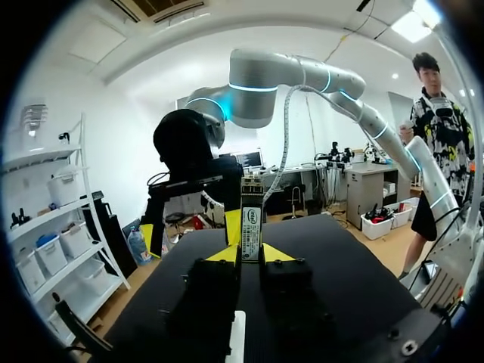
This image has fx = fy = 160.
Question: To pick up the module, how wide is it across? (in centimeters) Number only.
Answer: 1.3

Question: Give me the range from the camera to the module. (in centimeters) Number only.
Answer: 10.2

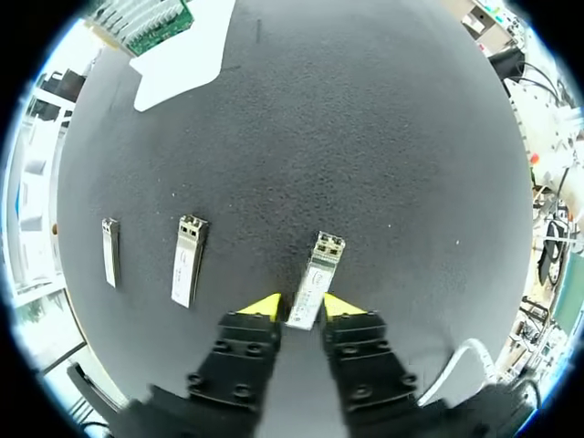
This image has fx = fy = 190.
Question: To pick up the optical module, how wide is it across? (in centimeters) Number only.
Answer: 1.5

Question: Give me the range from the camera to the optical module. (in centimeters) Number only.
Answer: 9.5

